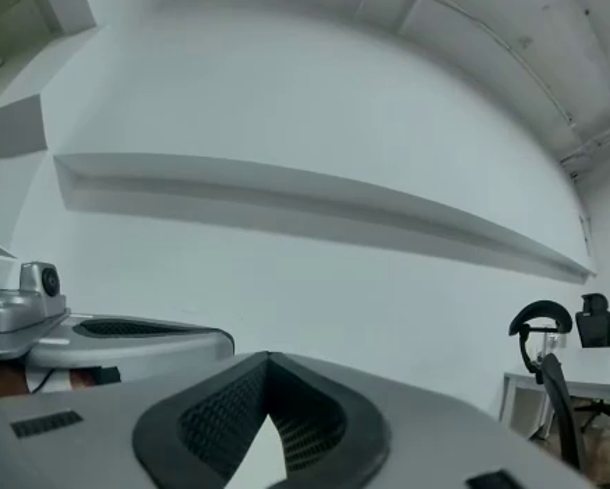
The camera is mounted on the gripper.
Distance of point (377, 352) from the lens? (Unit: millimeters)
676 millimeters.
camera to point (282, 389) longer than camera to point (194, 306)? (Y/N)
N.
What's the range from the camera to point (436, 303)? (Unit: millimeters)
794 millimeters.
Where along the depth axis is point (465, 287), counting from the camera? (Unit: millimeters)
865 millimeters.
